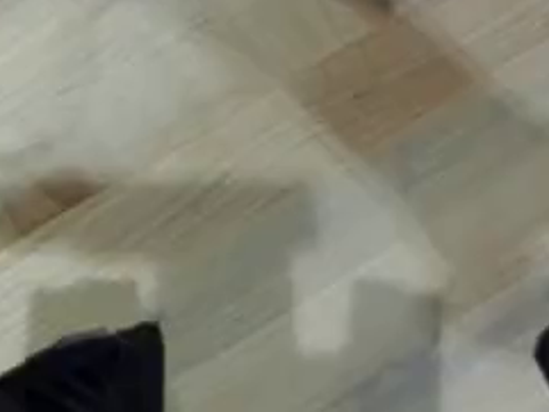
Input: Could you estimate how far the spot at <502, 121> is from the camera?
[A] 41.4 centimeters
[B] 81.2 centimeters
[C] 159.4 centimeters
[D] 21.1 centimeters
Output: [A] 41.4 centimeters
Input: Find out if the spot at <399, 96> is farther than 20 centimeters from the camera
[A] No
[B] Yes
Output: [B] Yes
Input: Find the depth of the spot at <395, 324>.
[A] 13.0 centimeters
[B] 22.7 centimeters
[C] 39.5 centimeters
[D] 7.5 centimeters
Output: [C] 39.5 centimeters
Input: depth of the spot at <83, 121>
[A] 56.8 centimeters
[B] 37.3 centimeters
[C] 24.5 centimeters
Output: [B] 37.3 centimeters
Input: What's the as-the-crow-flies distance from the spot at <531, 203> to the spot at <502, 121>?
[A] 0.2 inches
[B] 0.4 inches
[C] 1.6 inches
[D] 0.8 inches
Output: [C] 1.6 inches
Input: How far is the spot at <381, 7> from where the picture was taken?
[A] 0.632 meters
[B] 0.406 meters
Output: [B] 0.406 meters
